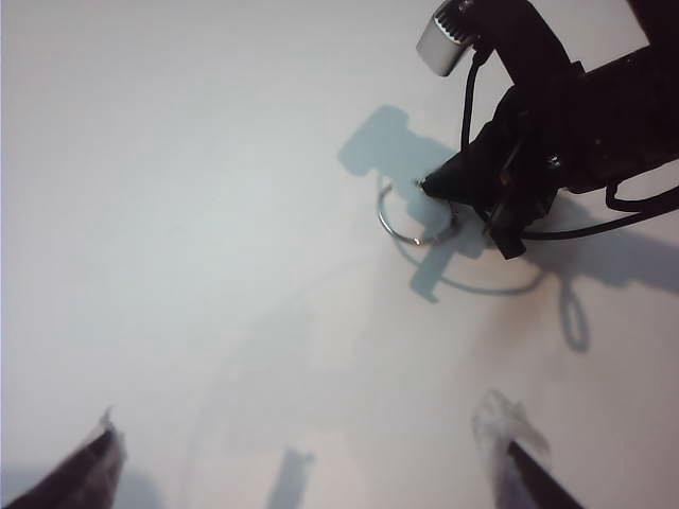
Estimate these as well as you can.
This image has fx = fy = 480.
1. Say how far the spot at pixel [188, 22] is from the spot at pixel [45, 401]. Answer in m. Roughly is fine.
0.29
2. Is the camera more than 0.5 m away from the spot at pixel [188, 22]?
no
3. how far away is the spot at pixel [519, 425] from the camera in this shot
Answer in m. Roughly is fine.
0.28
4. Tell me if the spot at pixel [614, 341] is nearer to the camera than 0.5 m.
yes
